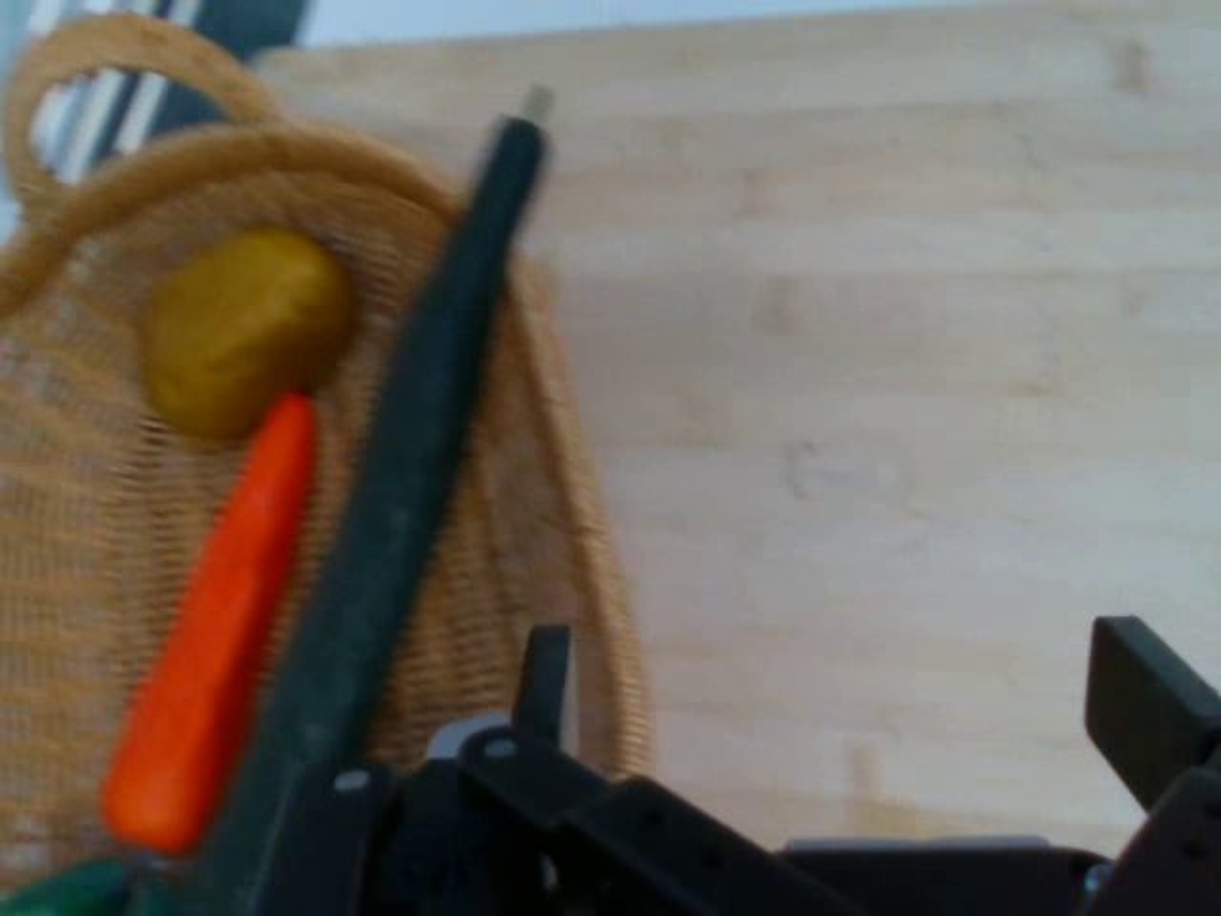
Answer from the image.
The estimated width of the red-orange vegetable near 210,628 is 3.4 cm.
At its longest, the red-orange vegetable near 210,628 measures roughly 17.2 cm.
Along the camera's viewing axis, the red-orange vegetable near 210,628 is 41.7 cm out.
